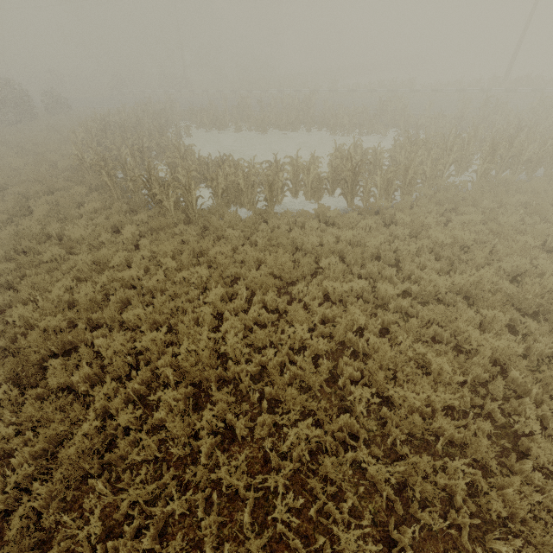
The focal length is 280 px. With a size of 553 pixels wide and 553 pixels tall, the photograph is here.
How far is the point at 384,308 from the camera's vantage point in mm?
6668

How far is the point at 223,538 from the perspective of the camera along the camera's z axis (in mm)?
3662

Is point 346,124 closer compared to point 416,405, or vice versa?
point 416,405

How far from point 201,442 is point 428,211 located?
9.85 meters

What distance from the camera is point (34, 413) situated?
447cm

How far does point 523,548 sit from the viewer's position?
3.48 metres

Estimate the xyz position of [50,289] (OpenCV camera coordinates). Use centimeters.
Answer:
(-594, 33, 727)

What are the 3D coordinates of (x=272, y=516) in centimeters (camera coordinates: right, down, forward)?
(-5, 304, 350)

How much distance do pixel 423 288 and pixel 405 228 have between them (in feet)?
8.85

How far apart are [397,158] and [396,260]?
7103mm

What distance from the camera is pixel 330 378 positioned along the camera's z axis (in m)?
5.34

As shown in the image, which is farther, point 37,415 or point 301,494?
point 37,415

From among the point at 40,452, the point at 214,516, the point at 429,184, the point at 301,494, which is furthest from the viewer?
the point at 429,184

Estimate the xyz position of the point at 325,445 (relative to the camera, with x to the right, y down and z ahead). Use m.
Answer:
(0.79, 2.72, 4.45)

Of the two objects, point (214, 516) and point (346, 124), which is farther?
point (346, 124)

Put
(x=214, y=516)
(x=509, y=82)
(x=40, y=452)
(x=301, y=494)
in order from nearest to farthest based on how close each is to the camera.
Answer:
(x=214, y=516) → (x=301, y=494) → (x=40, y=452) → (x=509, y=82)

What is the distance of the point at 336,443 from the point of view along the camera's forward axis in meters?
4.35

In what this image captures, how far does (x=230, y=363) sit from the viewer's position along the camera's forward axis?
5367 millimetres

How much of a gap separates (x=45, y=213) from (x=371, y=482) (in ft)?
43.2

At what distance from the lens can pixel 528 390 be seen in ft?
15.8
